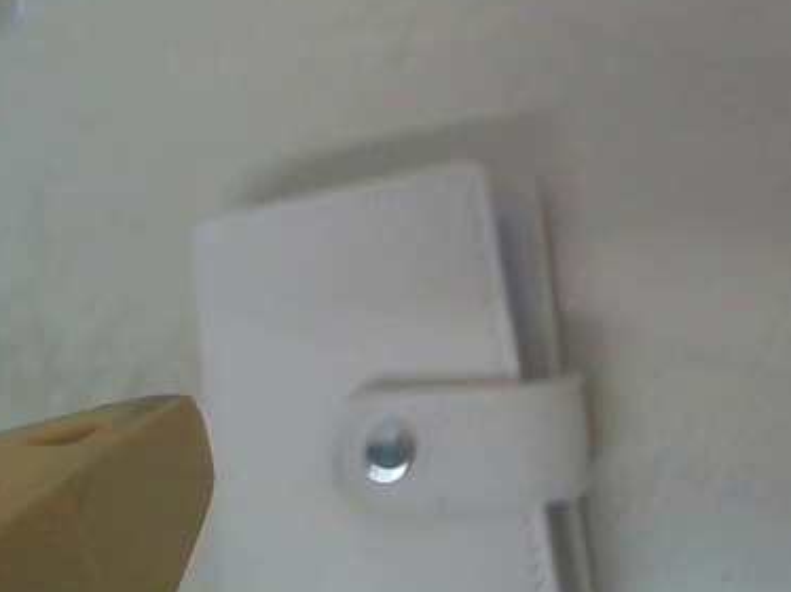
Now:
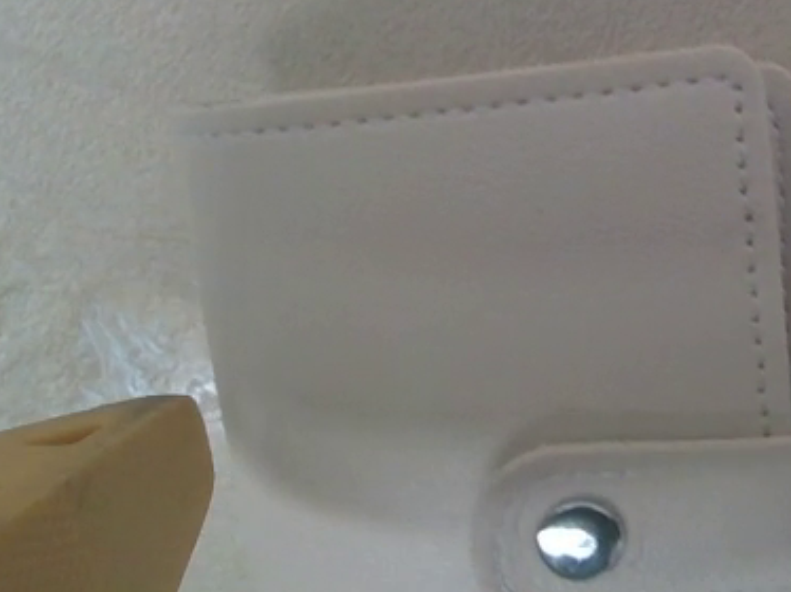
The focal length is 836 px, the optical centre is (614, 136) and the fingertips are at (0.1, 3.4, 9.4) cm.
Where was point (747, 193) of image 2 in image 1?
[480, 241]
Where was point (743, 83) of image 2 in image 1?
[474, 180]
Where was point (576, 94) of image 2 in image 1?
[392, 192]
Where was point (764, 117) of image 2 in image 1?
[487, 198]
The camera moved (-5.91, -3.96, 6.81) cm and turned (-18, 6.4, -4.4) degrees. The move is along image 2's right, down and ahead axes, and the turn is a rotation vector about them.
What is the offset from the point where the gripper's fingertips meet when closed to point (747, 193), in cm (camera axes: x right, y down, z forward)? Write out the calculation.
Match in image 1: (480, 241)
Lens distortion: small
Corrected for the turn = (480, 241) rotated by (18, -6.4, 4.4) degrees = (381, -40)
Disparity in x = 381 − 747 = -366 px
Pixels from centre = 381 − 614 = -233 px
Depth = (focal length × move right − pixels from centre × move ahead) ÷ disparity = (836 × (-5.91) − (-233) × 6.81) ÷ (-366) = (-4940.76 − (-1586.73)) ÷ (-366) = -3354.03 ÷ (-366) = 9.2 cm
Right of the camera = (x − centre x) × depth ÷ focal length = (747 − 614) × 9.2 ÷ 836 = 1.5 cm
Down from the camera = (y − centre y) × depth ÷ focal length = (193 − 136) × 9.2 ÷ 836 = 0.6 cm
Offset = (right, down, depth) − fingertips = (1.5, 0.6, 9.2) − (0.1, 3.4, 9.4) = (1.4, -2.8, -0.2) cm
Is that point where the fingertips would close? no
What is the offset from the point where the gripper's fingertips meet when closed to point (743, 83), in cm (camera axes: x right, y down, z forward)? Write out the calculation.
Match in image 1: (474, 180)
Lens distortion: small
Corrected for the turn = (474, 180) rotated by (18, -6.4, 4.4) degrees = (375, -106)
Disparity in x = 375 − 743 = -368 px
Pixels from centre = 375 − 614 = -239 px
Depth = (focal length × move right − pixels from centre × move ahead) ÷ disparity = (836 × (-5.91) − (-239) × 6.81) ÷ (-368) = (-4940.76 − (-1627.59)) ÷ (-368) = -3313.17 ÷ (-368) = 9.0 cm
Right of the camera = (x − centre x) × depth ÷ focal length = (743 − 614) × 9.0 ÷ 836 = 1.4 cm
Down from the camera = (y − centre y) × depth ÷ focal length = (83 − 136) × 9.0 ÷ 836 = -0.6 cm
Offset = (right, down, depth) − fingertips = (1.4, -0.6, 9.0) − (0.1, 3.4, 9.4) = (1.3, -4.0, -0.4) cm
Is that point where the fingertips would close? no
